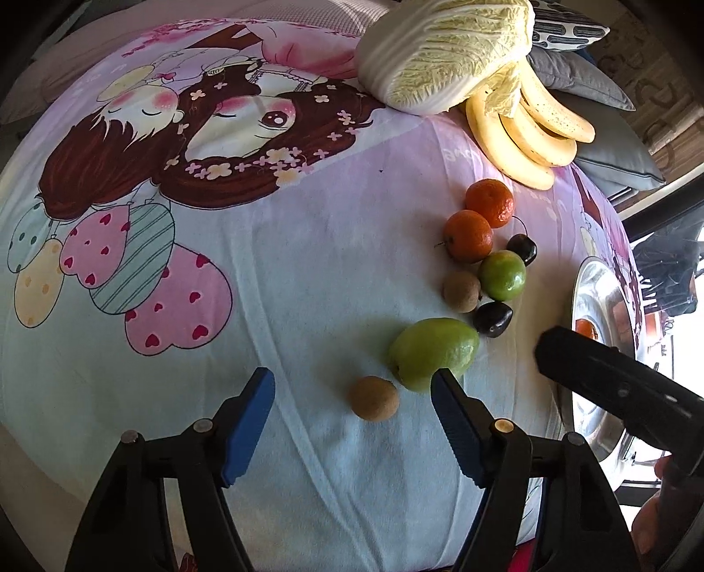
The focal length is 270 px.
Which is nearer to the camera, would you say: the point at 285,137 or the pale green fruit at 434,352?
the pale green fruit at 434,352
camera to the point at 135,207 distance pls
12.5 centimeters
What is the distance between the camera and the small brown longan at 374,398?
12.3 centimeters
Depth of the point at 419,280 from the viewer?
16.5 centimeters
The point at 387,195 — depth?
17.4 centimeters
